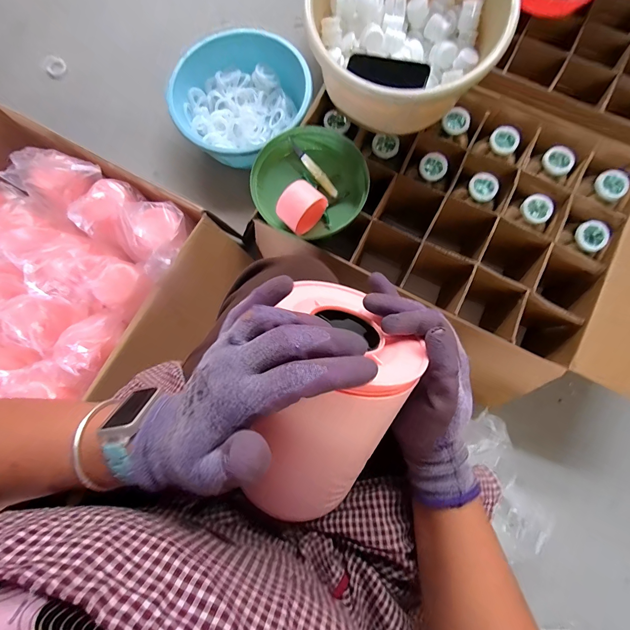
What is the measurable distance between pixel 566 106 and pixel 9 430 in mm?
1026

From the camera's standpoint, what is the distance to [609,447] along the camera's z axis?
2.266ft

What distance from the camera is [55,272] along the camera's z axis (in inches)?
23.32

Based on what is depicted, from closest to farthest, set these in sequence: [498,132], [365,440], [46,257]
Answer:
[365,440] → [46,257] → [498,132]

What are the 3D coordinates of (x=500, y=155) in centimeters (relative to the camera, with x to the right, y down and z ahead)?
(39.3, -33.9, 68.4)

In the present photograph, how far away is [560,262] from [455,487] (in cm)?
61.3

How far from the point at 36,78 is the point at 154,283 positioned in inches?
36.89

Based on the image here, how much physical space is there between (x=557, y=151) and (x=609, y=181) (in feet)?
0.37

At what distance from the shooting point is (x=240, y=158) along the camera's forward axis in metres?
0.89

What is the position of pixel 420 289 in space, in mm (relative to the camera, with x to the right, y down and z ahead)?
(258, -64, 793)

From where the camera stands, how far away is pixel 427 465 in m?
0.27

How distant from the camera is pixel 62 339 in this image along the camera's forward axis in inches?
22.51

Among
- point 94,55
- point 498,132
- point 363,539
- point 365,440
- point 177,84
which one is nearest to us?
point 365,440

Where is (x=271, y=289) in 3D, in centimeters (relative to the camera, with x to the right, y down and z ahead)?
(-2.9, -1.8, 22.0)

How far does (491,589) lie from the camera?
9.48 inches

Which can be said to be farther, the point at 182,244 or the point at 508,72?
the point at 508,72

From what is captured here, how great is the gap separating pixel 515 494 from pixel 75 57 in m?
1.75

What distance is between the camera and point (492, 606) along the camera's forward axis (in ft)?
0.77

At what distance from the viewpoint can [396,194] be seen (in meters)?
0.74

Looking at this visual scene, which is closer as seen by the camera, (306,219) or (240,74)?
(306,219)

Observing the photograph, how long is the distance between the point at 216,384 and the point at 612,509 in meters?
0.94

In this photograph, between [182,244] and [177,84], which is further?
[177,84]

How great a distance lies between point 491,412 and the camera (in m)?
0.71
